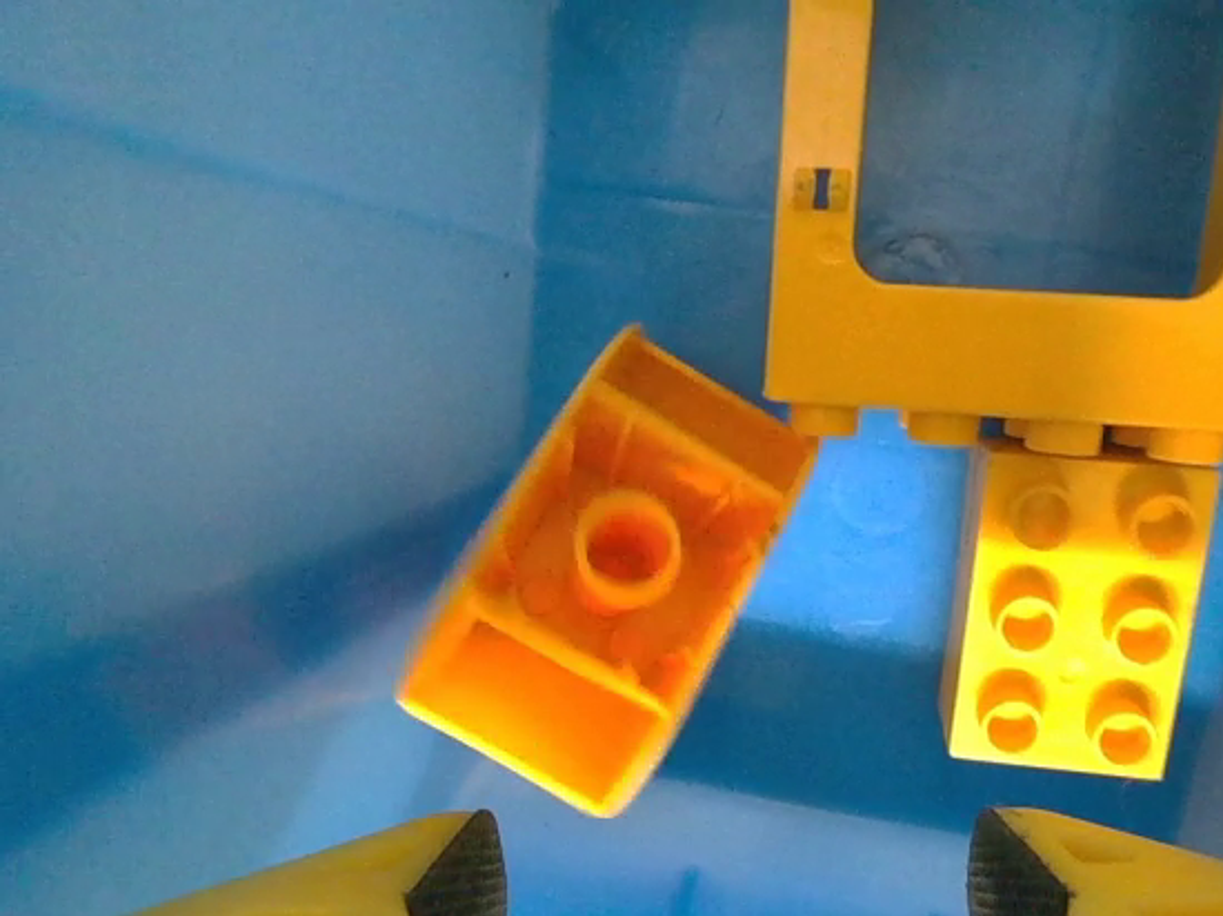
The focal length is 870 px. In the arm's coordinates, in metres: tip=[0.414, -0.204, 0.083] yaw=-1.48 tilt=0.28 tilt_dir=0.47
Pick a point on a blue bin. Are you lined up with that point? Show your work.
Blue bin: pixel (323, 245)
Spot straight below the gripper: (769, 662)
Offset right in the picture: about -0.042 m
Offset up in the picture: about 0.065 m
Picture right, in the arm's axes = (cos(yaw), sin(yaw)) = (cos(-1.48), sin(-1.48)) = (0.091, -0.996)
Picture up, in the arm's axes = (-sin(yaw), cos(yaw)) = (0.996, 0.091)
Move = offset right * picture right + offset up * picture up = -0.042 * (0.091, -0.996) + 0.065 * (0.996, 0.091) = (0.061, 0.048) m
Goal = tip + move = (0.414, -0.204) + (0.061, 0.048) = (0.475, -0.156) m
Length of the move = sqrt(0.061^2 + 0.048^2) = 0.078 m
Lined up (within 0.02 m)? 0.078 >= 0.02, so no
